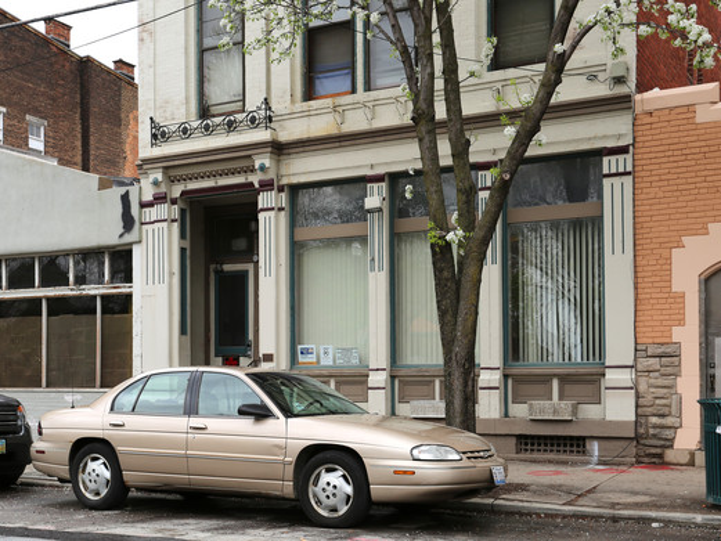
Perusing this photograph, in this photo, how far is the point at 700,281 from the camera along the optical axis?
1247 cm

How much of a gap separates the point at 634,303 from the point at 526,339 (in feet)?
5.40

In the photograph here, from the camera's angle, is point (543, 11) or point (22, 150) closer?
point (543, 11)

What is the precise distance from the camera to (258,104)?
15.8 meters

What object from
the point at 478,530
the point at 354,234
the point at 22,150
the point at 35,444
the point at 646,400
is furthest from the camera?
the point at 22,150

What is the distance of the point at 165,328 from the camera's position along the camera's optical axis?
54.0ft

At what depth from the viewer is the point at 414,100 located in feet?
36.0

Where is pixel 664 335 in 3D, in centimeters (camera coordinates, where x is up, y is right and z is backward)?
(-82, 385, -1264)

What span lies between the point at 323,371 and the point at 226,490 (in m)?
5.76

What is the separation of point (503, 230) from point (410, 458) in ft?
19.3

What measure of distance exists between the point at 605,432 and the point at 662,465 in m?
0.80

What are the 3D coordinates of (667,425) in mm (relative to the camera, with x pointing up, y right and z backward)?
(-1942, 3850, -12518)

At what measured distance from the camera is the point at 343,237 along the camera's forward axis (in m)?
15.3

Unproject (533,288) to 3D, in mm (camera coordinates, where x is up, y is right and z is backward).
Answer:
(-248, 2382, -13778)

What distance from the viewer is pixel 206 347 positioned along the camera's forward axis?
17173 millimetres

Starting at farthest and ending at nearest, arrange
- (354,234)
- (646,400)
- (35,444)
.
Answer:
1. (354,234)
2. (646,400)
3. (35,444)

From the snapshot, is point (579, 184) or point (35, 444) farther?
point (579, 184)

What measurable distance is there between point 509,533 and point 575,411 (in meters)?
4.59

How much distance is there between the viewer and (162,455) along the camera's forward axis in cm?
973

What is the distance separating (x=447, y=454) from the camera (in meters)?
8.63

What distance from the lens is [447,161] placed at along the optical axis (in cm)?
1425

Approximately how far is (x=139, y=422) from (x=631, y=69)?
7.70m

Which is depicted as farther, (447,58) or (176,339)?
(176,339)
